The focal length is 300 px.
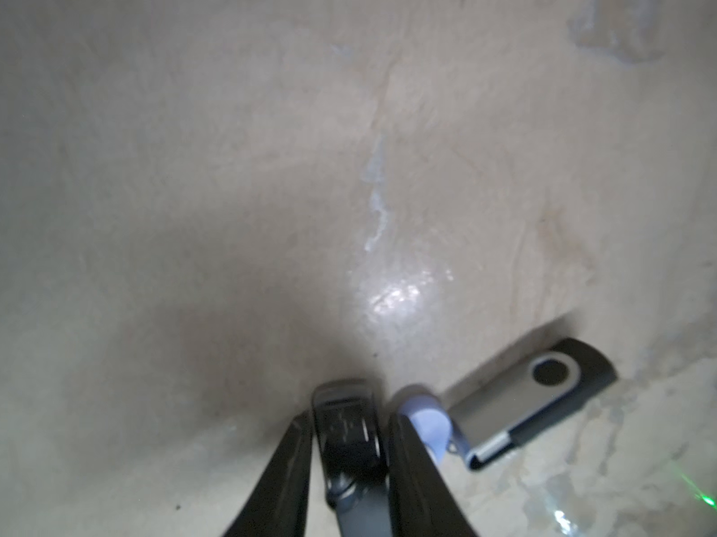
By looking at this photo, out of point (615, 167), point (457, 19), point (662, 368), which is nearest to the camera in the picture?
point (457, 19)

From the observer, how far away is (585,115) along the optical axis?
0.275 feet

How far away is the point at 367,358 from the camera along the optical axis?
3.60 inches

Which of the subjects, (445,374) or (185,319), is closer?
(185,319)

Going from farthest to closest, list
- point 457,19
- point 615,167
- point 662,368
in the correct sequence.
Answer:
point 662,368 → point 615,167 → point 457,19

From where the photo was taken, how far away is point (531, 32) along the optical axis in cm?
7.5

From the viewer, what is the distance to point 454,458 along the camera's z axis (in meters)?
0.11

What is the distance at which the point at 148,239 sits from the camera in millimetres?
70

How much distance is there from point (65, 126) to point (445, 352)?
109mm

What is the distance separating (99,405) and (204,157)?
0.219ft

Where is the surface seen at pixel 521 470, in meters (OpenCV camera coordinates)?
(0.064, 0.075, 0.121)

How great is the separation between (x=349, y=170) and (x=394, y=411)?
0.07 metres

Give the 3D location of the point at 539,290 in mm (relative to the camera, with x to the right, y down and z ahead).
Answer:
(58, 7, 98)

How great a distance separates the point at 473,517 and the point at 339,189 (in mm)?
132

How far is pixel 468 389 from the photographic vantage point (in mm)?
103

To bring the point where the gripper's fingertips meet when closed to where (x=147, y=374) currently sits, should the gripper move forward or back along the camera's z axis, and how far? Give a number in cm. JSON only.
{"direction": "back", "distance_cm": 1.7}

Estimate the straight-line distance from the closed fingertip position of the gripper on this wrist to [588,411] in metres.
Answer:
0.09

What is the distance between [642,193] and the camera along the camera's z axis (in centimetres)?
9.5

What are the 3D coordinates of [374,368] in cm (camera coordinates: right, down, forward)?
(0.5, 2.9, 9.3)

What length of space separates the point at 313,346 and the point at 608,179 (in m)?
0.10

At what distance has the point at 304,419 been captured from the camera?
91 mm

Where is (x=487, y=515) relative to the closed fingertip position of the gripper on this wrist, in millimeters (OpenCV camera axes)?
(53, 45, 28)

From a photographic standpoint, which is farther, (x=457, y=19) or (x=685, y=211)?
(x=685, y=211)

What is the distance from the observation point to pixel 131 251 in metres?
0.07

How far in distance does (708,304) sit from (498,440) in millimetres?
100

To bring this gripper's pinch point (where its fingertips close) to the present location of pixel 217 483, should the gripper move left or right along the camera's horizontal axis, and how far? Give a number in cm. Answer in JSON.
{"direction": "left", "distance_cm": 4.2}

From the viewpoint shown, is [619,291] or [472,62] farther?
[619,291]
